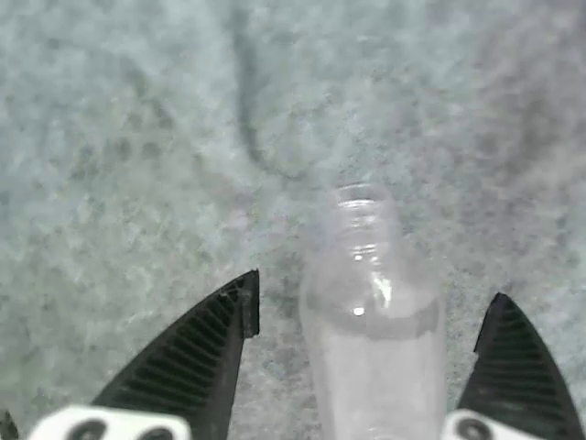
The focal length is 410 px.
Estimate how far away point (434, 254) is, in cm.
14.2
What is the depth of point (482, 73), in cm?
11.9
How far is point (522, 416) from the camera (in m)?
0.077
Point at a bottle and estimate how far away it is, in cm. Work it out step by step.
Position in the image: (371, 306)
Opposite edges: (300, 313), (443, 310)
Span in the image = sqrt((443 - 300)^2 + (313 - 310)^2) = 143 px
Physical span: about 5.2 cm
Distance from the camera = focal length * physical span / span in the image = 410 * 5.2 / 143 = 14.9 cm
